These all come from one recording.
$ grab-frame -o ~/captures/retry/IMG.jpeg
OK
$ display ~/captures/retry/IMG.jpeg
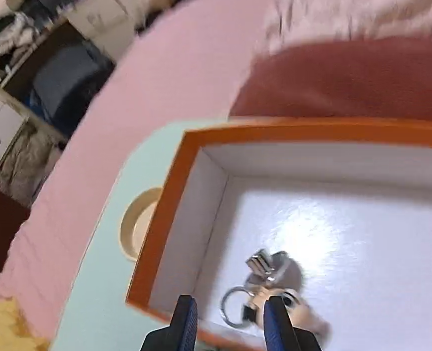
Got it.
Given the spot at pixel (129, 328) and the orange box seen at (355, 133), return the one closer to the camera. orange box seen at (355, 133)
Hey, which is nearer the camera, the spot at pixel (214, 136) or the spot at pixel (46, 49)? spot at pixel (214, 136)
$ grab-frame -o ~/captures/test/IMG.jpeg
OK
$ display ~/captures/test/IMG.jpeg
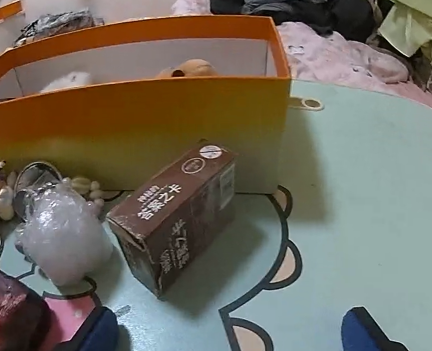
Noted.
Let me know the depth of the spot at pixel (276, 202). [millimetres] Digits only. 157
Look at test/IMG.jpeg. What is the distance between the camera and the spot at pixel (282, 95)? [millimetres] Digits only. 120
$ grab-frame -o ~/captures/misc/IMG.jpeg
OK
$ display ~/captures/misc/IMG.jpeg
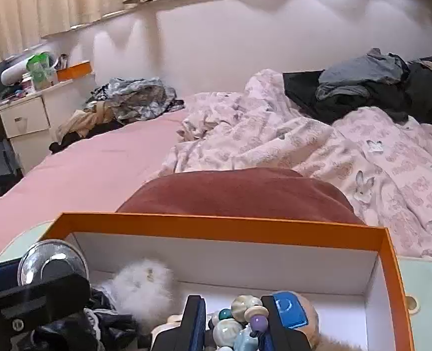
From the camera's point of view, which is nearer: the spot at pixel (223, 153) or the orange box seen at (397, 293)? orange box seen at (397, 293)
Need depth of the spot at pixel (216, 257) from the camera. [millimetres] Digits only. 210
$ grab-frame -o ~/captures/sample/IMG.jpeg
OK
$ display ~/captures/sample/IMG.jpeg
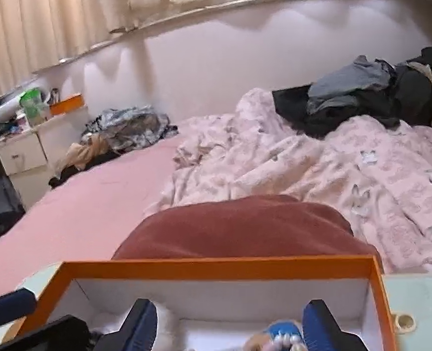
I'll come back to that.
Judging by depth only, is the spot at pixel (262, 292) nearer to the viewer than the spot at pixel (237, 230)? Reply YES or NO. YES
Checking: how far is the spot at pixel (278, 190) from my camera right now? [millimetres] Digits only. 598
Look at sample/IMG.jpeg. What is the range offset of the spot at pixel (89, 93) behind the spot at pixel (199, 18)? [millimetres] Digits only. 280
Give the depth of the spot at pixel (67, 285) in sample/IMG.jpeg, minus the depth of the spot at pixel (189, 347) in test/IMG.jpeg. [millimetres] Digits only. 123
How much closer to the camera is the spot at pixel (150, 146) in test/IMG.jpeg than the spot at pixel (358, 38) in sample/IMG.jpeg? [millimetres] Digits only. 976
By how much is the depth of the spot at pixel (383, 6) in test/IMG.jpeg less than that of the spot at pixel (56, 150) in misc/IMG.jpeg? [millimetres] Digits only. 373
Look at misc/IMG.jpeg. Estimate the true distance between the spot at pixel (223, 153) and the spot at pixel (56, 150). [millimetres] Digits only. 936
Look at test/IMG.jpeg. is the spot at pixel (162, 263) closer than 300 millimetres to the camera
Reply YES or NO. YES
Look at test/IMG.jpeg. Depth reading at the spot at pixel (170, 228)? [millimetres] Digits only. 103
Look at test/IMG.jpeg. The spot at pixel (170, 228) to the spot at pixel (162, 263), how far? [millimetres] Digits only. 15
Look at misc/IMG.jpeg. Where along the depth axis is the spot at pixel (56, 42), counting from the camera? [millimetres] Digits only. 1510
